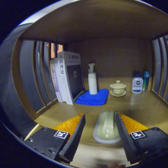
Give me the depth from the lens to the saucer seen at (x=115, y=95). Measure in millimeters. 339 mm
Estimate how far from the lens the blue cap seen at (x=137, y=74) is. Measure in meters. 0.31 m
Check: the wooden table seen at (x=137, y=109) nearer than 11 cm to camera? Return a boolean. False
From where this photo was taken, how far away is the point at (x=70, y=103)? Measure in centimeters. 34 cm
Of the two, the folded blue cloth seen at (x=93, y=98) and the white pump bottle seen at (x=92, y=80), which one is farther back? The white pump bottle
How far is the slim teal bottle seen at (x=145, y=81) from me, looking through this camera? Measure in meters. 0.31 m
